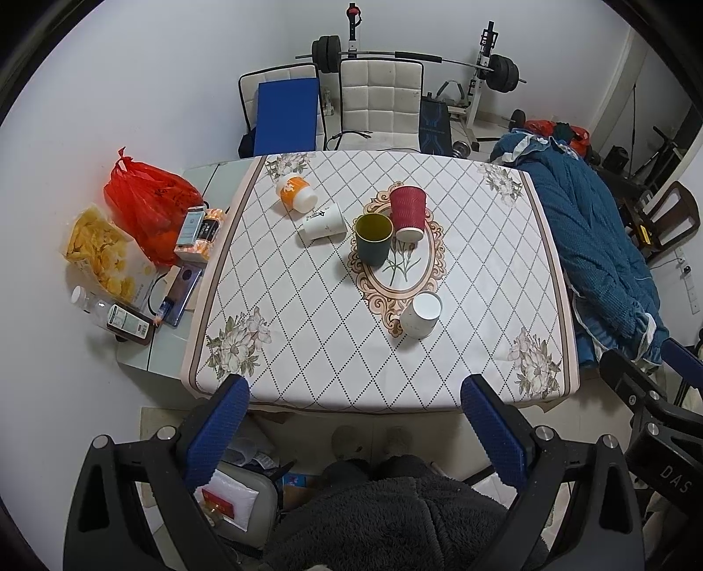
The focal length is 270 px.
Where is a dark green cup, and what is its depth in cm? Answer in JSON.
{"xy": [374, 240], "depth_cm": 51.8}
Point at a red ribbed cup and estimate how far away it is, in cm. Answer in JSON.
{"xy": [409, 213], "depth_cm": 54.1}
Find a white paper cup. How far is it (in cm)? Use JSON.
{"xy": [323, 221], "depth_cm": 54.8}
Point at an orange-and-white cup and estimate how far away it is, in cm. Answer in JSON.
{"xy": [295, 193], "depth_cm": 57.5}
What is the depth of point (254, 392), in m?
0.47
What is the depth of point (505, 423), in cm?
7.4
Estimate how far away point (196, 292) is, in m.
0.56
